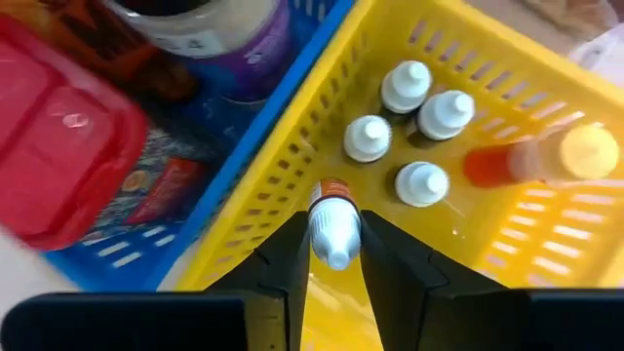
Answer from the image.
### Gripper needs to go left or right to reach the blue tray seen at <124, 262>? Reply in plain English.
From the hand's current position, the blue tray seen at <124, 262> is to the left.

### Verify: TCP axis passes within 4 centimeters of the yellow tray seen at <531, 233>.
Nope.

